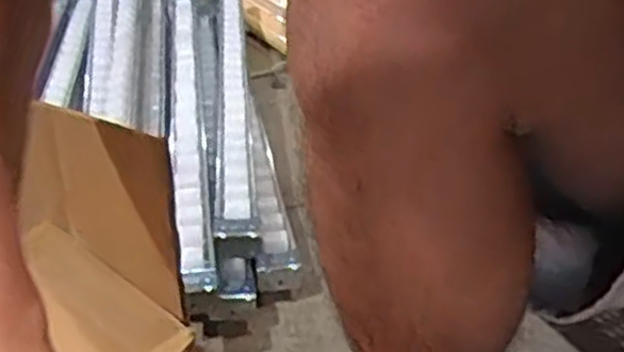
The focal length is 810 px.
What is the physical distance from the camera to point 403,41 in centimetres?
26.9

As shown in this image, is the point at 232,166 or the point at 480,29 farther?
the point at 232,166

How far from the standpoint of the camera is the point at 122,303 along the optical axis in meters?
0.524

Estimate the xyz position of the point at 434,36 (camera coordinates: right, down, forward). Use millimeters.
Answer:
(40, -45, 268)

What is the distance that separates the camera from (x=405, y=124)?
29.6 centimetres

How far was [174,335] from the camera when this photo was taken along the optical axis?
516mm

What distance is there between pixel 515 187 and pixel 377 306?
0.272ft

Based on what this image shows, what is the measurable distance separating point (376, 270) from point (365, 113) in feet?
0.299

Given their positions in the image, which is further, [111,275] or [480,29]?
[111,275]

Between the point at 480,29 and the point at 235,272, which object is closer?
the point at 480,29

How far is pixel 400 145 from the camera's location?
0.307m

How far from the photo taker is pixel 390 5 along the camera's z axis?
0.267 m

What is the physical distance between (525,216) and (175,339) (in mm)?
252

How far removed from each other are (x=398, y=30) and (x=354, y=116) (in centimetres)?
4.1

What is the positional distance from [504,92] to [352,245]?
0.315 feet

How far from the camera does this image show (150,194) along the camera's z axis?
475 millimetres

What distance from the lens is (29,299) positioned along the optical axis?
241mm

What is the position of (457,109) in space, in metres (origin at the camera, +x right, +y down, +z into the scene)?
(0.052, -0.024, 0.296)

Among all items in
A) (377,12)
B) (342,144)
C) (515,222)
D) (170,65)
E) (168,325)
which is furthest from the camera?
(170,65)

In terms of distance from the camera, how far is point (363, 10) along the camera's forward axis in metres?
0.270

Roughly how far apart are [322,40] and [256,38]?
4.077ft

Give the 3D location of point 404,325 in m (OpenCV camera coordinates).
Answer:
(0.042, 0.069, 0.375)

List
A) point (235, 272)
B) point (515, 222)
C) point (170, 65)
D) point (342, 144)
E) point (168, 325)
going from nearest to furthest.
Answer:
point (342, 144) < point (515, 222) < point (168, 325) < point (235, 272) < point (170, 65)
